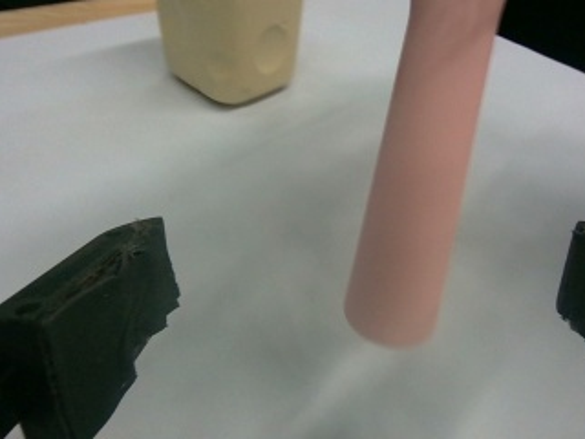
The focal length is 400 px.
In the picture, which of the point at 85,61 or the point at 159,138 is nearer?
the point at 159,138

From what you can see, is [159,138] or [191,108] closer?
[159,138]

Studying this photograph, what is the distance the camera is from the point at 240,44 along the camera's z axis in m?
0.264

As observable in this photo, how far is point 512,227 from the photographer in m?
0.248

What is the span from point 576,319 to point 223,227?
176 mm

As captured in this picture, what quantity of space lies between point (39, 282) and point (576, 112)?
45.2 centimetres

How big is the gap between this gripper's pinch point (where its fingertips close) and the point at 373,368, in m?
0.090

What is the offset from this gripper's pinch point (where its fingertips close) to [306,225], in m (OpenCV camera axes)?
(-0.011, -0.004, 0.119)

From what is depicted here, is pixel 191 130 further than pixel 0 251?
Yes

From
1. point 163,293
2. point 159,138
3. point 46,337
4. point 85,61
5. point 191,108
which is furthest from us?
point 85,61

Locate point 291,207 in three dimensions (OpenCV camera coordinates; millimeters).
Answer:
(0, -7, 240)

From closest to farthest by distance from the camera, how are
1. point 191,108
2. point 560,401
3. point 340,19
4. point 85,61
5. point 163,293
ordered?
point 163,293 < point 560,401 < point 191,108 < point 85,61 < point 340,19

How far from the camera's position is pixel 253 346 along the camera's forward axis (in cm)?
17.9

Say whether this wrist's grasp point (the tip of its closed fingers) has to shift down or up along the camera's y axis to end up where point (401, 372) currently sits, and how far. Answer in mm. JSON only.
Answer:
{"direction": "down", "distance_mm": 62}

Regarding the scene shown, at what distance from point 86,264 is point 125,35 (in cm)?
35.6

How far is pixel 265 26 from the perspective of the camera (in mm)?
268

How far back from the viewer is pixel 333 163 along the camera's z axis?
0.272 metres

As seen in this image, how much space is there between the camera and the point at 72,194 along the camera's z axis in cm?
23.0

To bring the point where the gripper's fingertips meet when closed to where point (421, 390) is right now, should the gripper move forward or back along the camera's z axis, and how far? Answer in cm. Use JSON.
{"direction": "forward", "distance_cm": 6.0}

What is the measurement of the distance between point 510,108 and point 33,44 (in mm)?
413

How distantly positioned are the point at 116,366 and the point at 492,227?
23.7 cm

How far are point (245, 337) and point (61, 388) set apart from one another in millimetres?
126

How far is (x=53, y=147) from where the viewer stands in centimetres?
25.4

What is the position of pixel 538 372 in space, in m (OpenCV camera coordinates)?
(0.119, 0.074, 0.182)

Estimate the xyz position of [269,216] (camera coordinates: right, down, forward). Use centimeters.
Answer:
(-1.3, -0.2, 23.3)

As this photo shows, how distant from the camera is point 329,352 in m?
0.181

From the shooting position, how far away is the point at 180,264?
0.674 feet
